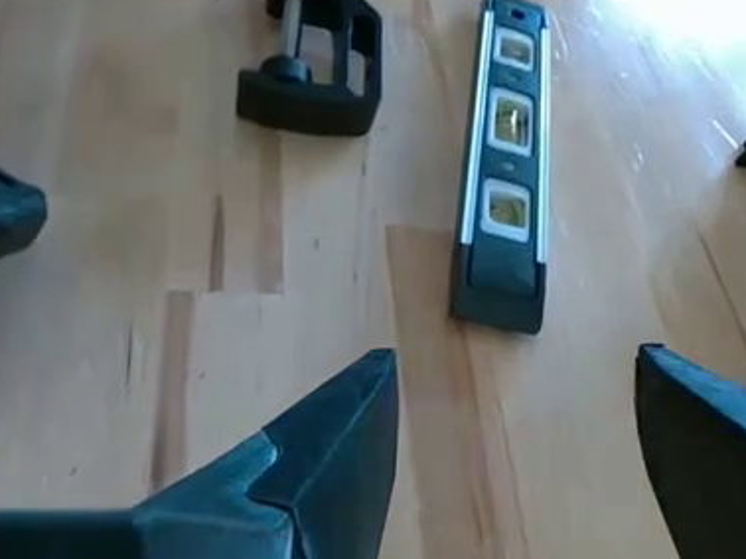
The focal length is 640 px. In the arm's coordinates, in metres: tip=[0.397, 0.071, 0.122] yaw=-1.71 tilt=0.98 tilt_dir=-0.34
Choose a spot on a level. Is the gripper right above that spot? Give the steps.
Level: at (500, 164)
Spot straight below the gripper: (375, 531)
Gap right in the image ≈ 0.045 m
Gap up in the image ≈ 0.164 m
Image right, in the arm's axes = (cos(yaw), sin(yaw)) = (cos(-1.71), sin(-1.71)) = (-0.139, -0.990)
Image up, in the arm's axes = (-sin(yaw), cos(yaw)) = (0.990, -0.139)
Move = gap right × image right + gap up × image up = 0.045 × (-0.139, -0.990) + 0.164 × (0.990, -0.139) = (0.156, -0.067) m
Target = tip + move = (0.397, 0.071) + (0.156, -0.067) = (0.553, 0.004) m
Length of the move = √(0.156² + (-0.067)²) = 0.170 m
Lined up (within 0.02 m)? 0.170 ≥ 0.02, so no
